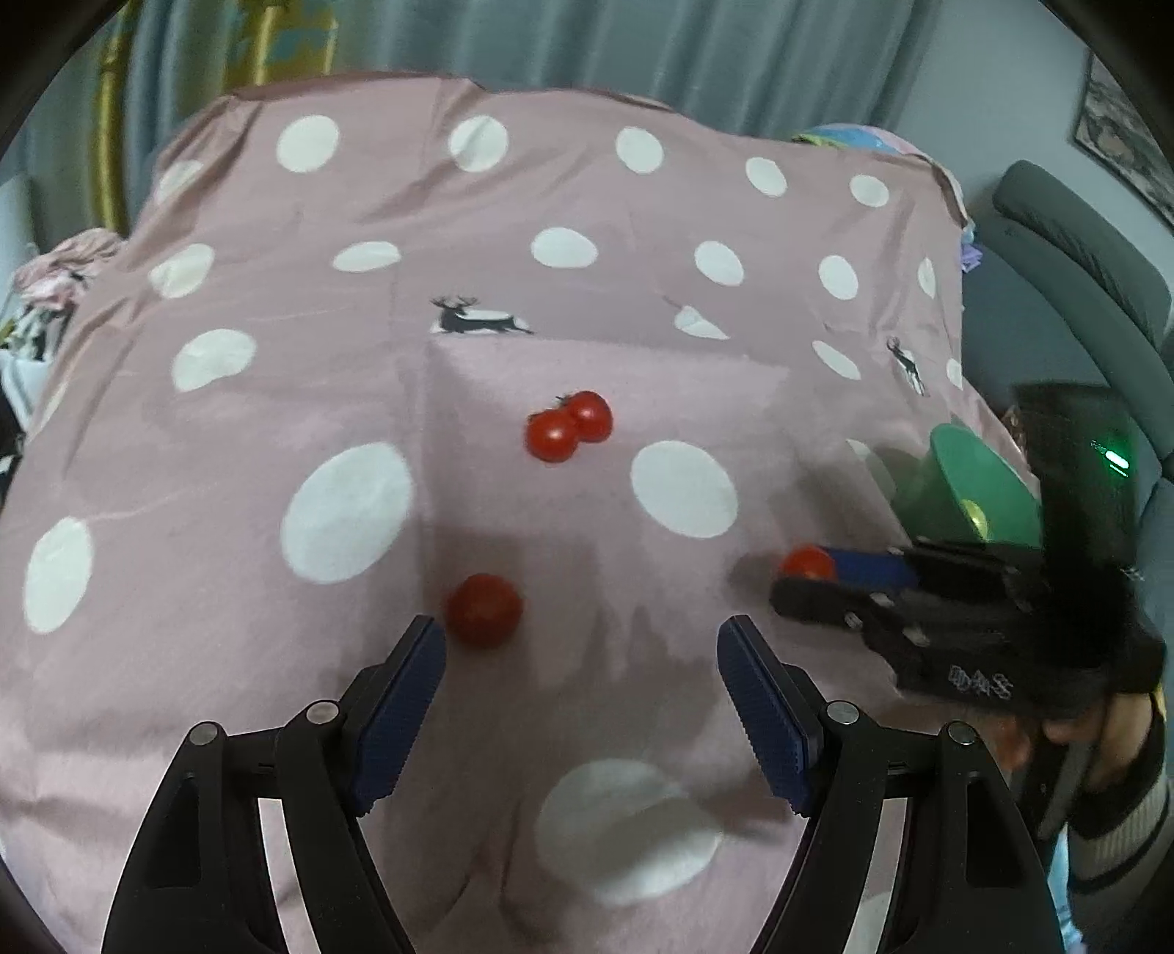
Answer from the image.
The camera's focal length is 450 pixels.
(1) Edge to edge, how wide is the loose tomato at (485, 611)?
Solution: About 0.031 m.
(2) For this image, determine the depth of the loose tomato at (485, 611).
Solution: About 0.164 m.
(3) how far away is the cloth at (514, 294) from the camera in this shot
Solution: About 0.351 m.
